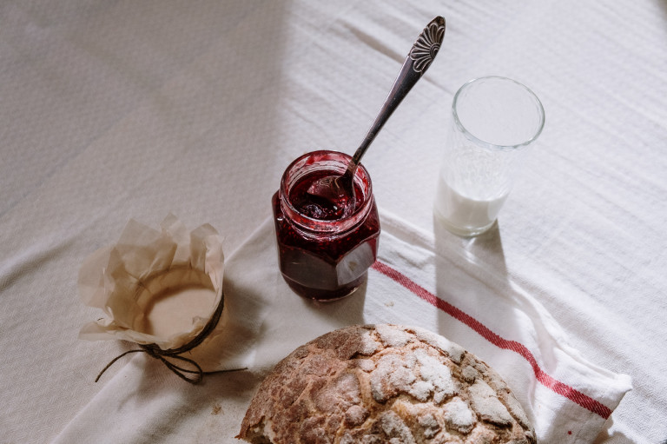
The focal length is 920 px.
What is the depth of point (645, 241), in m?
0.689
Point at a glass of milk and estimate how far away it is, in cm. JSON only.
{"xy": [485, 151], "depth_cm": 63.0}
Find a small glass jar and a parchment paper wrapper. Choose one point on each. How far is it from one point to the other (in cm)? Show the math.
Small glass jar: pixel (320, 239), depth ≈ 60.7 cm
Parchment paper wrapper: pixel (156, 286), depth ≈ 64.2 cm
Difference across the image ≈ 12.0 cm
Depth difference = 64.2 - 60.7 = 3.5 cm
Straight-line distance = √(difference across the image² + depth difference²) = √(12.0² + 3.5²) = 12.5 cm
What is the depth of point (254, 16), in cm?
78.7
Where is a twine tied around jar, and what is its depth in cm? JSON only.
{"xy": [178, 351], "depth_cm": 61.5}
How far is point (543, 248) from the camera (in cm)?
69.1
